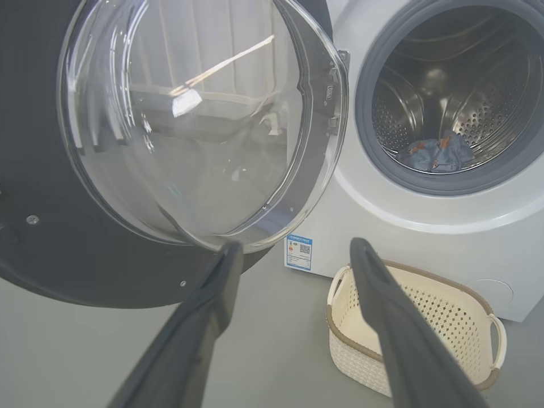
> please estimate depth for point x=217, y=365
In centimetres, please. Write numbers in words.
fifty-four centimetres
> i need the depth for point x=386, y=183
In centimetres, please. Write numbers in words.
fifty-two centimetres
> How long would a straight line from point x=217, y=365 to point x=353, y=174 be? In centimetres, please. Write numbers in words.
forty-five centimetres
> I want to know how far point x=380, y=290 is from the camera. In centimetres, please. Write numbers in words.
seven centimetres
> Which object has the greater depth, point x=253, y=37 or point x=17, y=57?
point x=253, y=37
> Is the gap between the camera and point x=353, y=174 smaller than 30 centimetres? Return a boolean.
false
